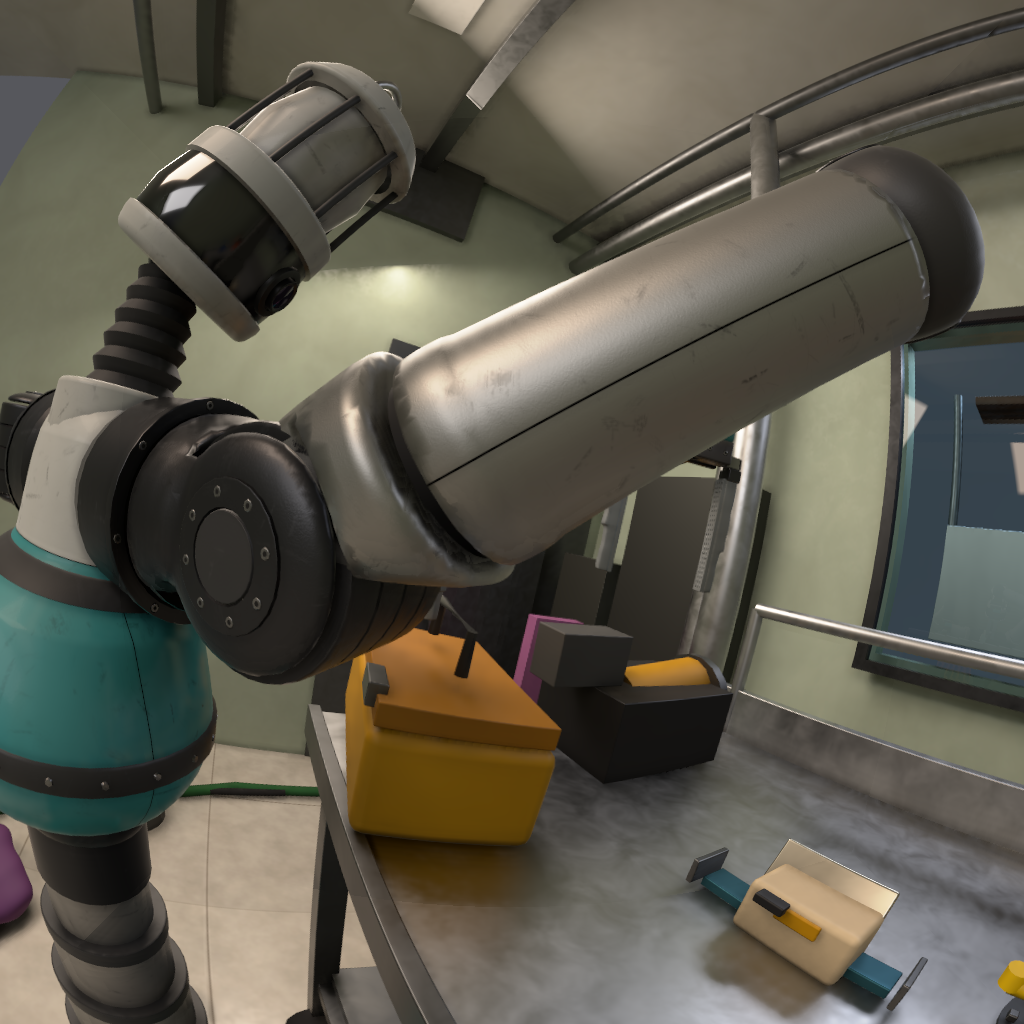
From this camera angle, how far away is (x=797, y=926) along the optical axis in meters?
0.276

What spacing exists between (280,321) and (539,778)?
6.701 feet

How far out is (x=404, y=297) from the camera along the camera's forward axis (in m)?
2.111

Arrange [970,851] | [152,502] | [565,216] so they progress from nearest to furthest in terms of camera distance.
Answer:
[152,502] < [970,851] < [565,216]

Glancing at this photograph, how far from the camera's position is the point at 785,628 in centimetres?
159.9

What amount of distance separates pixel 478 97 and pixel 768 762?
2326 millimetres

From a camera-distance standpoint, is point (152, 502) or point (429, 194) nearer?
point (152, 502)

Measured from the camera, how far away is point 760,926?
307mm

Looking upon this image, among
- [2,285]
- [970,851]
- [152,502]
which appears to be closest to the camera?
[152,502]

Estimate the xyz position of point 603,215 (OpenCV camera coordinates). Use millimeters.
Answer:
(486, -1575, 2324)

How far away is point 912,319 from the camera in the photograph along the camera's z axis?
136 millimetres

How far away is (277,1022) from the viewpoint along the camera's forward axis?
24.59 inches

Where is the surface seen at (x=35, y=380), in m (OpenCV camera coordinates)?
(-1.971, -0.544, 1.364)

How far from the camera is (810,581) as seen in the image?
1.553 m

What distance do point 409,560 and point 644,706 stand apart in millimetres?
621

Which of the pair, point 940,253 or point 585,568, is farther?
point 585,568

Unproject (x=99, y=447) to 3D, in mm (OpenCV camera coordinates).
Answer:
(-204, -32, 189)

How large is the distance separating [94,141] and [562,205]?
2441 mm

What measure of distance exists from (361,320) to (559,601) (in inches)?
63.35

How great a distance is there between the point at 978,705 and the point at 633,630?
4.443ft

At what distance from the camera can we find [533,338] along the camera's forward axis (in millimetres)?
142

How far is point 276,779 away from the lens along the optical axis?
5.676 feet

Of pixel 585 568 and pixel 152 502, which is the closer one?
pixel 152 502
